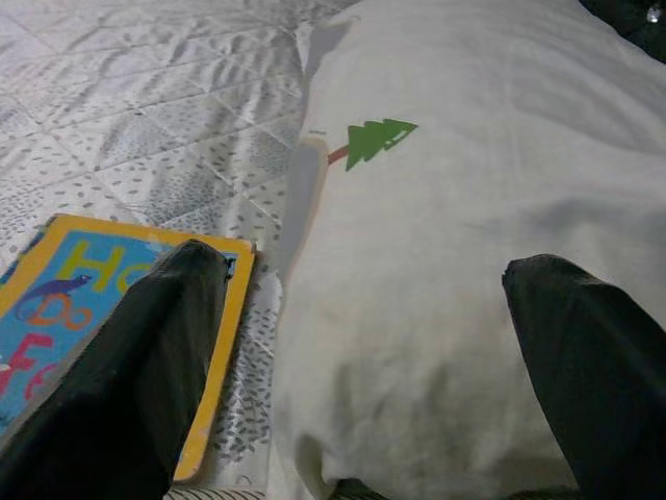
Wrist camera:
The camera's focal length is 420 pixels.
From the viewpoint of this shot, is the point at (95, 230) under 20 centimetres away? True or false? False.
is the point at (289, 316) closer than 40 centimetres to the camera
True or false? True.
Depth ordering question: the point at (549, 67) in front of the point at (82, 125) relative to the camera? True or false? True.
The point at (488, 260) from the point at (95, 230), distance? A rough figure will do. Straight line: 32 centimetres.
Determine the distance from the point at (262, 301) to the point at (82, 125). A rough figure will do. The distance is about 33 centimetres.
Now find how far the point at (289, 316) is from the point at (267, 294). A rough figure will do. Straight line: 11 centimetres.
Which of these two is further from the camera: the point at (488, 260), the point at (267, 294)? The point at (267, 294) is deeper.
